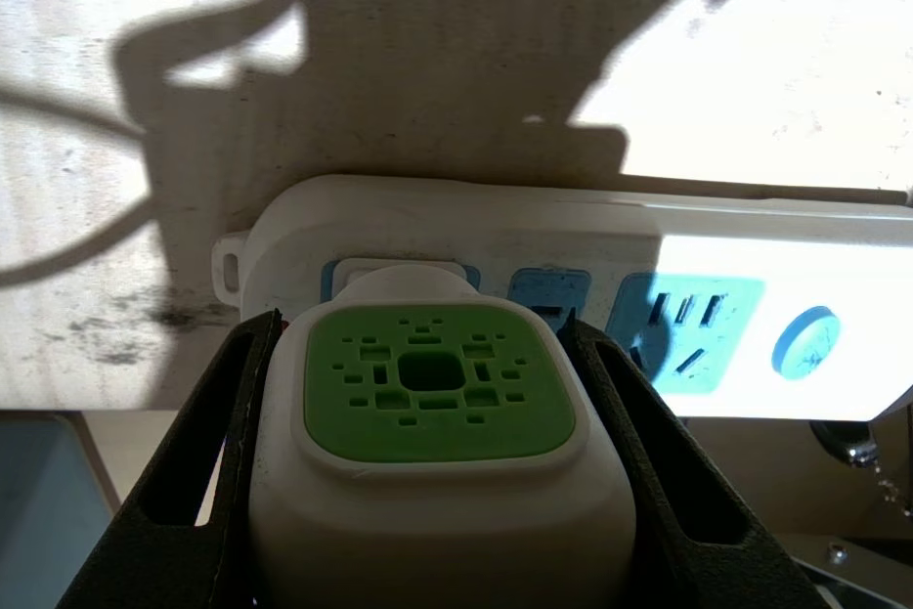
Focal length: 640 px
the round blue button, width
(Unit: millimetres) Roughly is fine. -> 17
